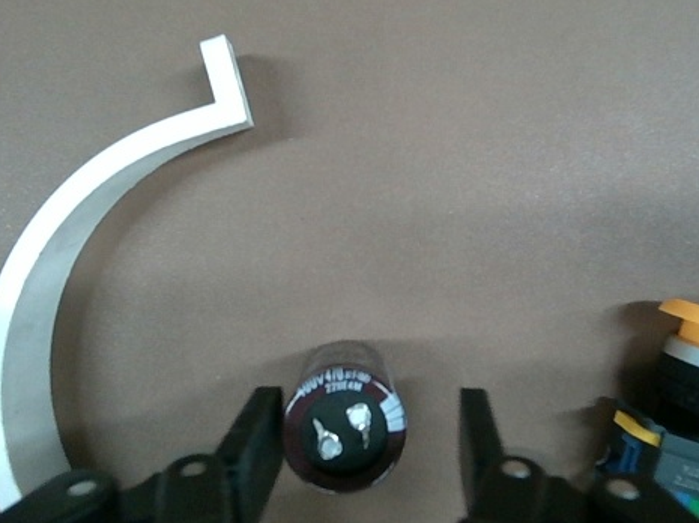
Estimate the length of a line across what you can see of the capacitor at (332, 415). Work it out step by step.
Actual span ≈ 2.9 cm
Endpoints: (286, 406), (407, 430)
Span in pixels = sqrt((407 - 286)^2 + (430 - 406)^2) = 123 px
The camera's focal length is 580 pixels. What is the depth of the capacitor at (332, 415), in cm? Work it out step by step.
Depth = focal length * actual span / span in pixels = 580 * 2.9 / 123 = 13.7 cm
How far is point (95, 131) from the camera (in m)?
0.179
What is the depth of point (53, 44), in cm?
17.9
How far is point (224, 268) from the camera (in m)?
0.180
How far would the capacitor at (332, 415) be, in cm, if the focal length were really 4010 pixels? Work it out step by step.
Depth = focal length * actual span / span in pixels = 4010 * 2.9 / 123 = 94.5 cm
